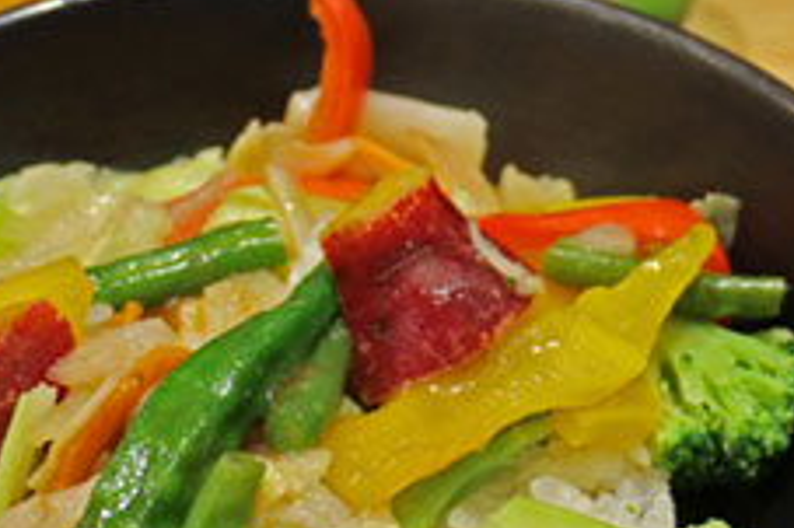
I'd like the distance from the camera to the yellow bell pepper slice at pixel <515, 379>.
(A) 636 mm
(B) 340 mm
B

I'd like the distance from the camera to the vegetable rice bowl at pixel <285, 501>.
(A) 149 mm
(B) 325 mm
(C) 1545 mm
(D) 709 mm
B

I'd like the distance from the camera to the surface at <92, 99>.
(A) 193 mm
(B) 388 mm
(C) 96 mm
B

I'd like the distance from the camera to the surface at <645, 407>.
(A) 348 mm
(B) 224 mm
A

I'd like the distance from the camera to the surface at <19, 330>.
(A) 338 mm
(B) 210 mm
A

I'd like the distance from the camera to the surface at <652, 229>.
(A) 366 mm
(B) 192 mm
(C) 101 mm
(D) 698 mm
A

